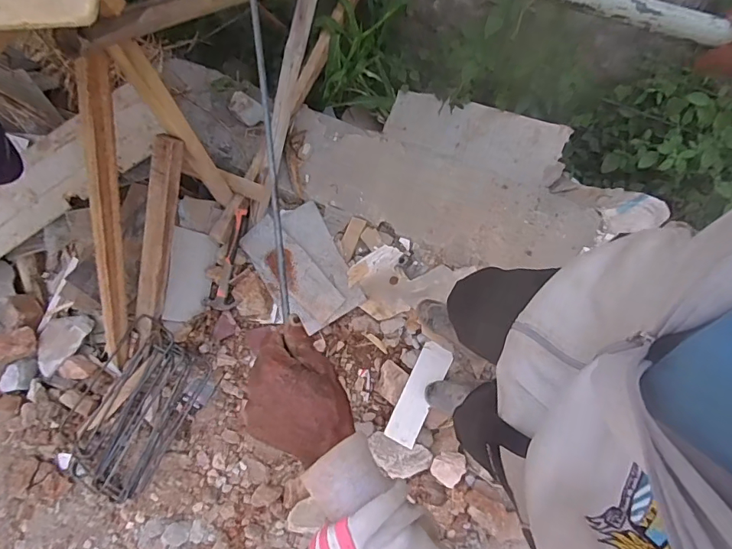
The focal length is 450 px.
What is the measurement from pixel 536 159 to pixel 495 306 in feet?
4.07

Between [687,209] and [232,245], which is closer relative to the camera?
[232,245]

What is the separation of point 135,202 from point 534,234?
1297mm

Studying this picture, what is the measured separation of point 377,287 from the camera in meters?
1.48

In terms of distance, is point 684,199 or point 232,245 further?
point 684,199

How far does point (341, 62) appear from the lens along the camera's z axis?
1725 mm

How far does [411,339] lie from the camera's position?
145.6 centimetres

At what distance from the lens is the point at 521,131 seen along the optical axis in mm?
1851

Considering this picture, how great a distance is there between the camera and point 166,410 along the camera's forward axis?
1.35 metres

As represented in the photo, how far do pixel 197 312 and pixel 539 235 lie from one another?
45.91 inches

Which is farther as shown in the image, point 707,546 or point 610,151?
point 610,151

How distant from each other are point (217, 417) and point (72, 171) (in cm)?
82.9

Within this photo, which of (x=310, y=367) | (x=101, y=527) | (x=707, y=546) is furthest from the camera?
(x=101, y=527)

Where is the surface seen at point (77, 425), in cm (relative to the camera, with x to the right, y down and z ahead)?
(-86.4, 45.3, 134.7)

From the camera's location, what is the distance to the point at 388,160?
1626 mm

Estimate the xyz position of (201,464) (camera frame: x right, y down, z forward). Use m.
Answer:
(-0.486, 0.563, 1.331)

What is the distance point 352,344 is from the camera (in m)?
1.47

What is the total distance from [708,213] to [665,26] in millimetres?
1591

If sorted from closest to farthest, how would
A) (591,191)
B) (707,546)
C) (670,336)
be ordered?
1. (707,546)
2. (670,336)
3. (591,191)

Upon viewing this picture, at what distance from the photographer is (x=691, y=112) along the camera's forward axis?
1.64m

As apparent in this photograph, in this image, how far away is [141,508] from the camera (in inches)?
51.47

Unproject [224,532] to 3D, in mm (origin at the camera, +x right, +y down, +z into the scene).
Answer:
(-401, 733, 1277)

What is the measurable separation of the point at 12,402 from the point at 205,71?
1239mm
